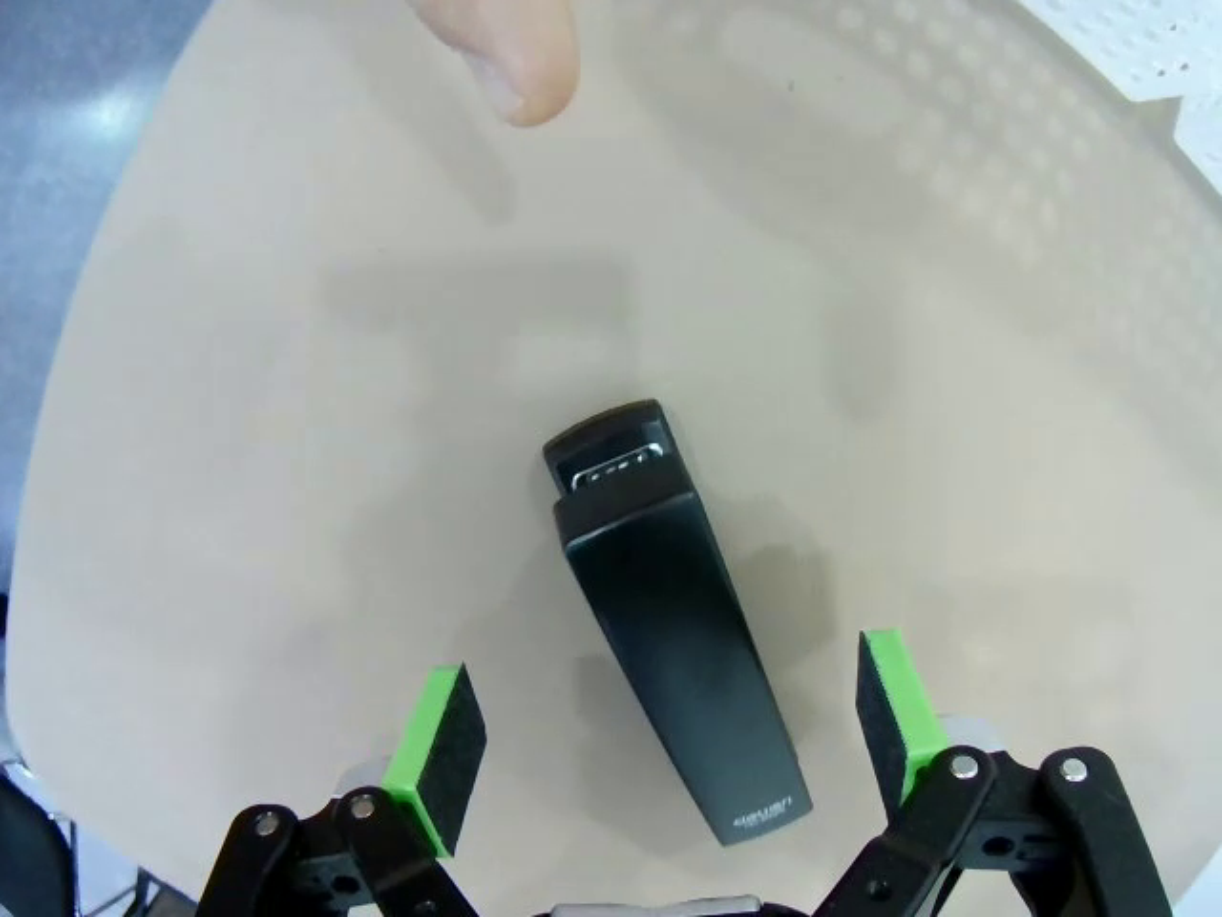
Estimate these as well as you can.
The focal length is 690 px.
- What's the depth of the stapler at column 673, row 633 in this frame in millimeters?
- roughly 134 mm
- Confirm or deny: the stapler at column 673, row 633 is wider than 12 mm. Reply YES or NO.
- YES
